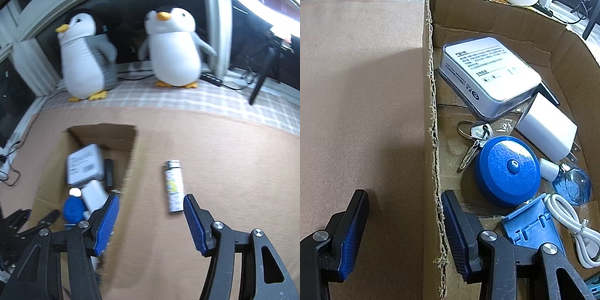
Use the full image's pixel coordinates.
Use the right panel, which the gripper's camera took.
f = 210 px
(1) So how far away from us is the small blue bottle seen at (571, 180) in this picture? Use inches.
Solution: It's 5.9in away.
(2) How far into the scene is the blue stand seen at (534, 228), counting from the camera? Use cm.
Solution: 12.8cm.
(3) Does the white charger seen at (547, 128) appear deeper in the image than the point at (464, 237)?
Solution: Yes.
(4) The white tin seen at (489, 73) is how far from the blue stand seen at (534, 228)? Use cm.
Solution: approx 11.5cm
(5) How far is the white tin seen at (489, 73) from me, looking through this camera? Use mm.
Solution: It's roughly 153mm from the lens.
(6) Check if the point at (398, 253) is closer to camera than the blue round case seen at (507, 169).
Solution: Yes.
